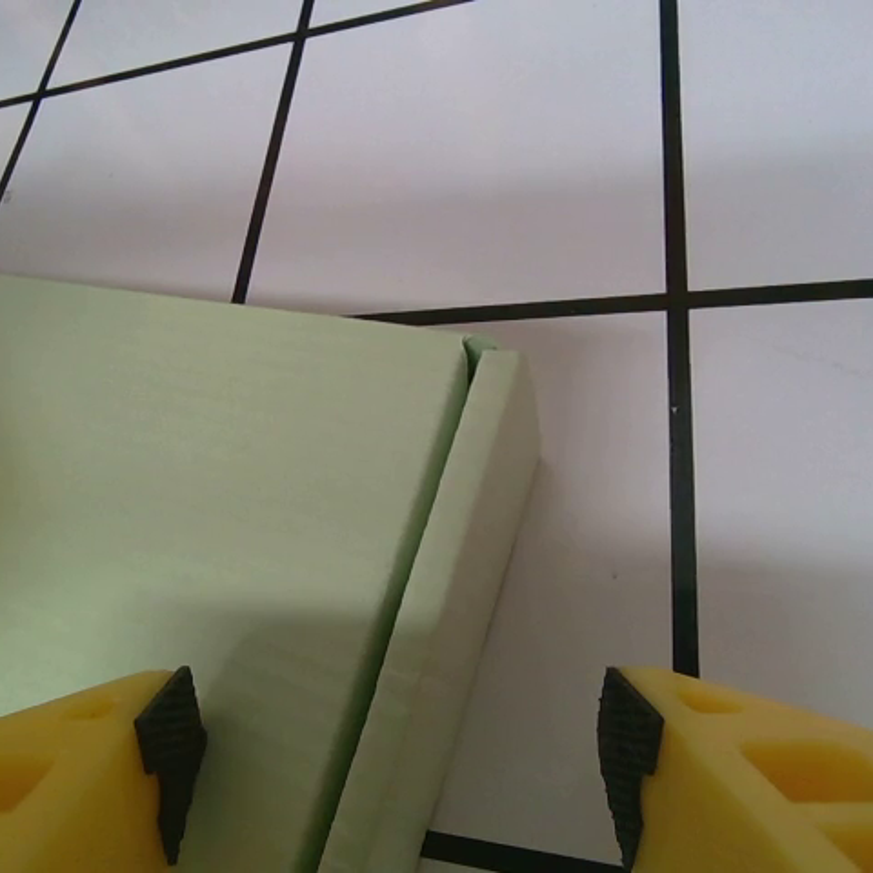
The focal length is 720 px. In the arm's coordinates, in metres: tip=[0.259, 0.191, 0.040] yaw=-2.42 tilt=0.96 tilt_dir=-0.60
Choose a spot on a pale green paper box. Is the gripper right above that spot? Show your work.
Pale green paper box: pixel (262, 499)
Where the gripper would land: (397, 709)
Offset right in the image ≈ -0.018 m
Offset up in the image ≈ 0.029 m
Image right, in the arm's axes = (cos(yaw), sin(yaw)) = (cos(-2.42), sin(-2.42)) = (-0.751, -0.661)
Image up, in the arm's axes = (-sin(yaw), cos(yaw)) = (0.661, -0.751)
Move = offset right × image right + offset up × image up = -0.018 × (-0.751, -0.661) + 0.029 × (0.661, -0.751) = (0.033, -0.010) m
Target = tip + move = (0.259, 0.191) + (0.033, -0.010) = (0.292, 0.181) m
Length of the move = √(0.033² + (-0.010)²) = 0.034 m
Lined up (within 0.02 m)? 0.034 ≥ 0.02, so no
